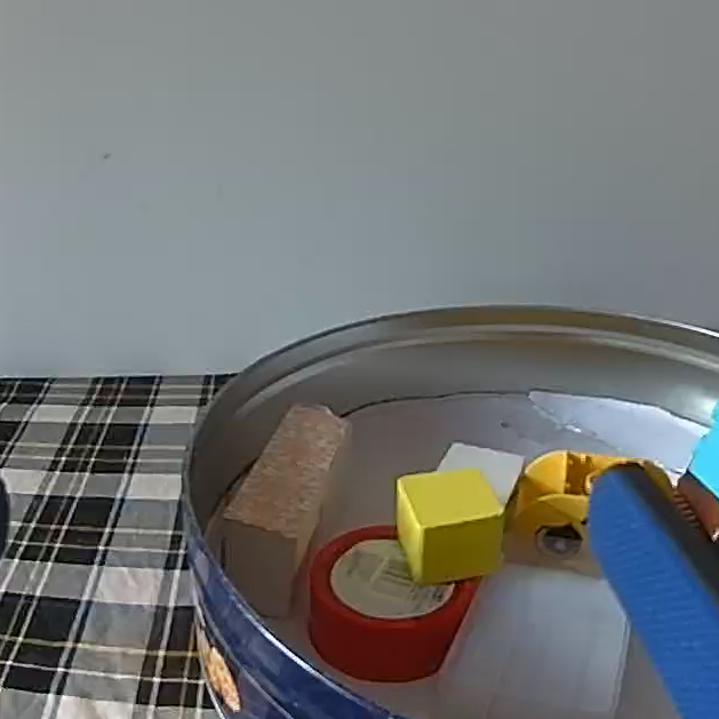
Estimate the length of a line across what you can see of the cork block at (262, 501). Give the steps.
Physical size ≈ 2.9 cm
Endpoints: (232, 492), (318, 519)
Size in the image = √((318 - 232)² + (519 - 492)²) = 90 px
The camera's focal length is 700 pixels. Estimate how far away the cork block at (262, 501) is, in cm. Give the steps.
Distance from the camera = focal length · physical size / size in the image = 700 · 2.9 / 90 = 22.6 cm
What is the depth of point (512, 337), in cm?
33.6
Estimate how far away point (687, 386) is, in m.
0.30
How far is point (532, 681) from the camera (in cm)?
17.9
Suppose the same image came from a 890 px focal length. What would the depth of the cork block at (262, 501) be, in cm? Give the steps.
Distance from the camera = focal length · physical size / size in the image = 890 · 2.9 / 90 = 28.7 cm
